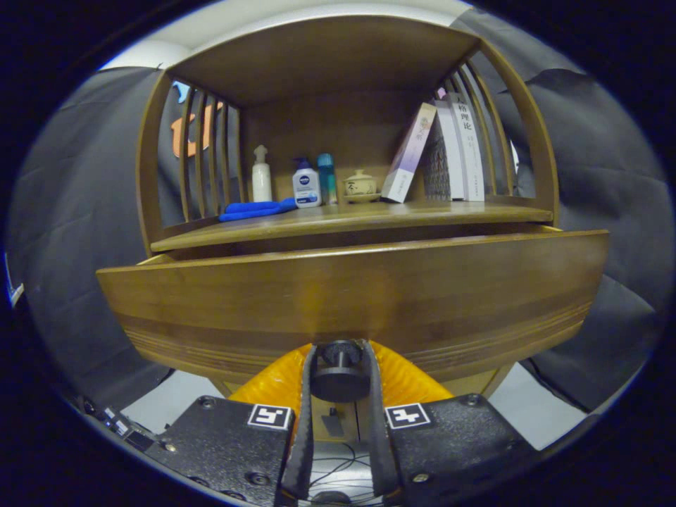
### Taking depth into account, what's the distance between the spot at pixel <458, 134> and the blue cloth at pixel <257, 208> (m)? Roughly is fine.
0.42 m

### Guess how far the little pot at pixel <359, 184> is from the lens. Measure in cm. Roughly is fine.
45 cm

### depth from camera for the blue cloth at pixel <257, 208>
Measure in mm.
420 mm

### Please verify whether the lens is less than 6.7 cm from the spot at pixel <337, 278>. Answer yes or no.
no

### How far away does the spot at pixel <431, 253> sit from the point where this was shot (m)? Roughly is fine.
0.14 m

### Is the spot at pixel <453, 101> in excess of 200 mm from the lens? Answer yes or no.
yes

